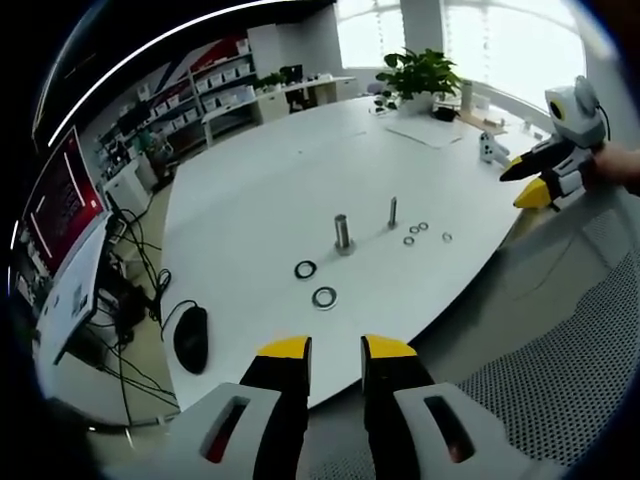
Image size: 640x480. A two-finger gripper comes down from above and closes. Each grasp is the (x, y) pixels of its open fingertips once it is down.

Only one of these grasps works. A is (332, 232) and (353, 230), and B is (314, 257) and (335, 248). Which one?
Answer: A

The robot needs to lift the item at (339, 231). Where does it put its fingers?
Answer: [[332, 237], [352, 228]]

